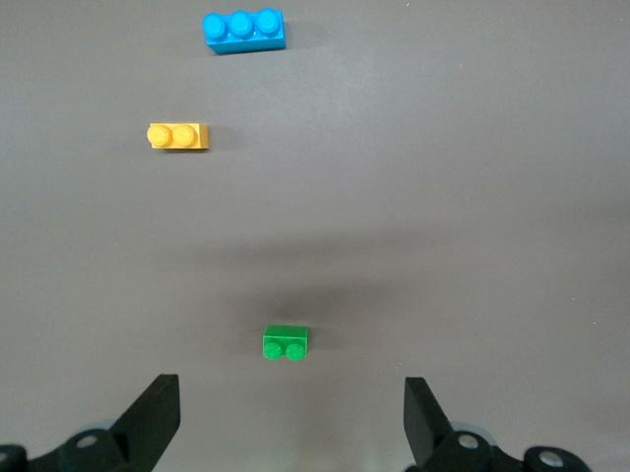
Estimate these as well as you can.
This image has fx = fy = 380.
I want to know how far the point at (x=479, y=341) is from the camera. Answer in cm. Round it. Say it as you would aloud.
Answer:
fifty-eight centimetres
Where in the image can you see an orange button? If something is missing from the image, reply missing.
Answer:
missing
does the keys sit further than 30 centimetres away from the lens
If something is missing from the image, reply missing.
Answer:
missing
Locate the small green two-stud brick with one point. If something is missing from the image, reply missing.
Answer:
(x=285, y=341)
